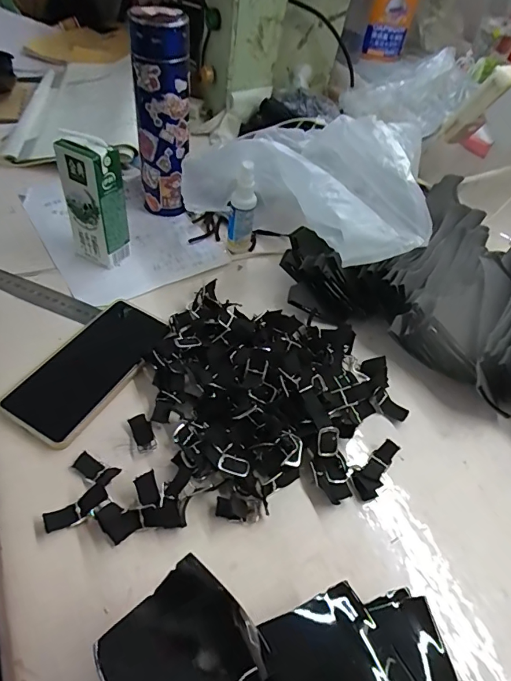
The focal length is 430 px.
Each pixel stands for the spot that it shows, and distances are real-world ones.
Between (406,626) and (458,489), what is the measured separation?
148 millimetres

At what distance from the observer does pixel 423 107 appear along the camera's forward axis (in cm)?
77.8

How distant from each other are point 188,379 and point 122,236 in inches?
7.92

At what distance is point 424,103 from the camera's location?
0.78 m

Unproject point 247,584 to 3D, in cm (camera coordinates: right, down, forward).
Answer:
(-0.6, 18.0, 31.6)

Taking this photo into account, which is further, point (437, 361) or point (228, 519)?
point (437, 361)

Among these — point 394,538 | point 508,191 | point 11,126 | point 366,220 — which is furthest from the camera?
point 11,126

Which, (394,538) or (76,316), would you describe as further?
(76,316)

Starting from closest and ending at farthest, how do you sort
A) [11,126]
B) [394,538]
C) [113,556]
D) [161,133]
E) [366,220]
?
[113,556], [394,538], [366,220], [161,133], [11,126]

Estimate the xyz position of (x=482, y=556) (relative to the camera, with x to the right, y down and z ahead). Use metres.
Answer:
(0.181, 0.173, 0.346)

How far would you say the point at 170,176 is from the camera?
21.96 inches

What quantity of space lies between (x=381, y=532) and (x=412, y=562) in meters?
0.03

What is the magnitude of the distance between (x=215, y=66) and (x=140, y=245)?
415 millimetres

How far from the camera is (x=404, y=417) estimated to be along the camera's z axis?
0.42 m

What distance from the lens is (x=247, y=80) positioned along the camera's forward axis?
766mm

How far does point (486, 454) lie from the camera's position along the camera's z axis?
1.349 ft

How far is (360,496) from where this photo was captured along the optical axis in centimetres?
36.3

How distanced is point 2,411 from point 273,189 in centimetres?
38.1

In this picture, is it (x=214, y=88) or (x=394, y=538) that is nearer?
(x=394, y=538)

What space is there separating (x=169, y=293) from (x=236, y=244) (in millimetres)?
112

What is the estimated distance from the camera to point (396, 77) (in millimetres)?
790

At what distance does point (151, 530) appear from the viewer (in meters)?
0.33

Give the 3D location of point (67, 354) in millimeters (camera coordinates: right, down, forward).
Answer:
(-183, 13, 422)
